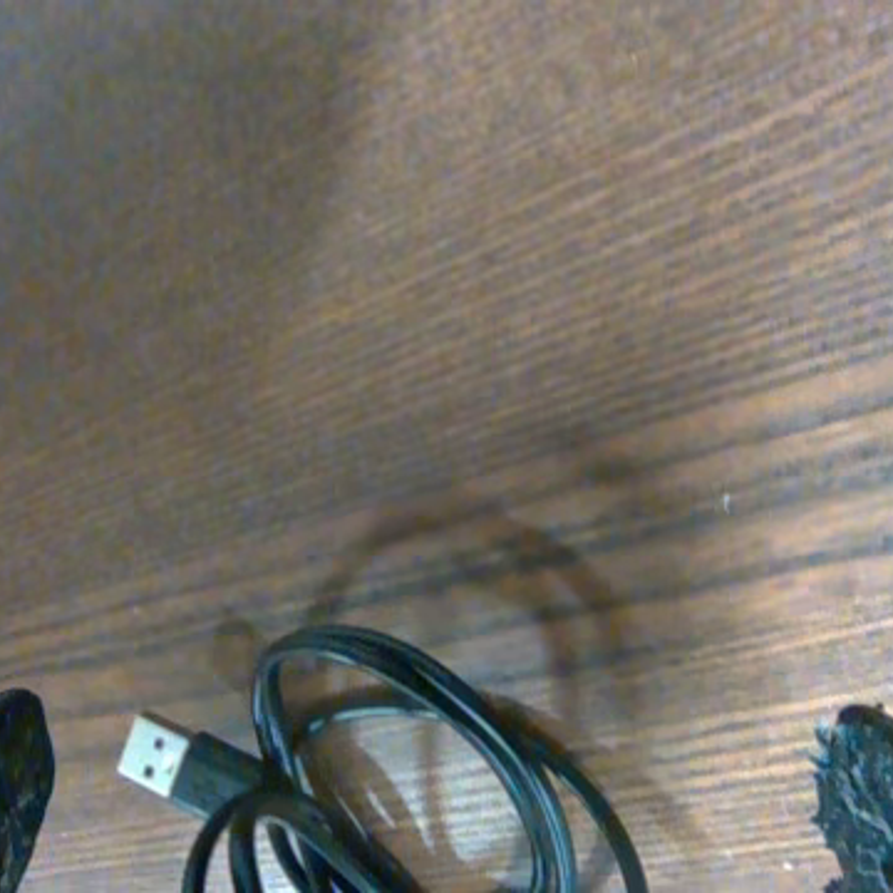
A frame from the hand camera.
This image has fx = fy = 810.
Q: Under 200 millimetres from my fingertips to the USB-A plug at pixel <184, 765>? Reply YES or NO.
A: YES
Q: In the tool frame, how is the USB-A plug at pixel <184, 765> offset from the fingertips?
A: left 54 millimetres; down 59 millimetres; forward 52 millimetres
